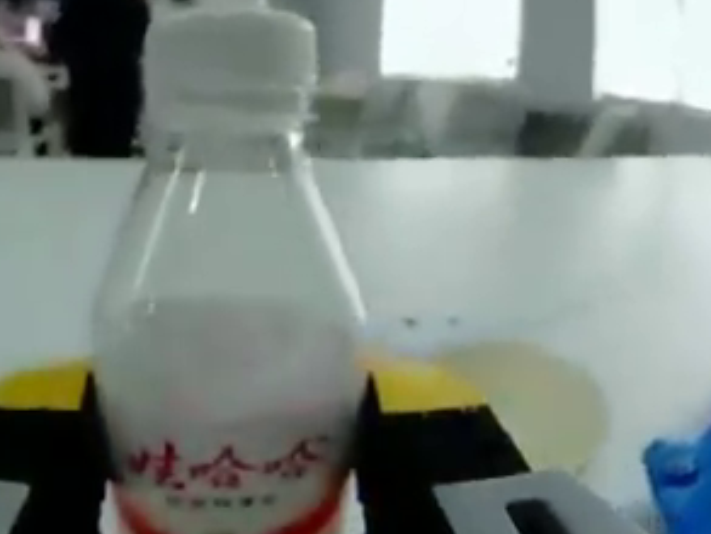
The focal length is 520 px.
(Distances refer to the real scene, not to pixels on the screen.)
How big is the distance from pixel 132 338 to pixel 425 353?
0.259m

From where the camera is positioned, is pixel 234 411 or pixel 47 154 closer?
pixel 234 411

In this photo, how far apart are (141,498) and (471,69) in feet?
12.325

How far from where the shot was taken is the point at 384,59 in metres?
4.311

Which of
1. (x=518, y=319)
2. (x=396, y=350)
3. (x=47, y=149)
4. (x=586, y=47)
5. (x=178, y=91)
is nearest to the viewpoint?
(x=178, y=91)

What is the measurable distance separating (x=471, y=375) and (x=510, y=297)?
0.869ft

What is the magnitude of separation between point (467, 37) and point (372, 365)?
377.0 centimetres

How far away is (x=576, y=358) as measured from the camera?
323 mm

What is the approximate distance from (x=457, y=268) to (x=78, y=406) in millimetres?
408

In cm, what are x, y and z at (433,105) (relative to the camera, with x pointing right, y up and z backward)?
(39.4, 75.2, -239.3)

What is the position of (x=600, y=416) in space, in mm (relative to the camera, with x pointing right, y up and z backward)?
(76, -49, -142)

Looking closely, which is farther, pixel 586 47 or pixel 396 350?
pixel 586 47

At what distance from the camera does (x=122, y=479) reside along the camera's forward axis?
8.7 cm

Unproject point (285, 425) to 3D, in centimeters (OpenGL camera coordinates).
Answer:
(-1.0, -2.7, -8.3)

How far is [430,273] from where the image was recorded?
0.446m

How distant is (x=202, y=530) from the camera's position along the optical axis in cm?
8.7

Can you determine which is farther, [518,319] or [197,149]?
[518,319]

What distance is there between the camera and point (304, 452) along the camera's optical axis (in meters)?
0.086

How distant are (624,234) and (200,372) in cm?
65.4

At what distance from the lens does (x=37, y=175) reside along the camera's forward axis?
591 mm

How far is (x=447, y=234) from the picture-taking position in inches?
22.06

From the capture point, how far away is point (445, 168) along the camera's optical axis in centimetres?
93.3

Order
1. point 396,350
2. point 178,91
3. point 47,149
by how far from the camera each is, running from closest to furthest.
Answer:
point 178,91, point 396,350, point 47,149
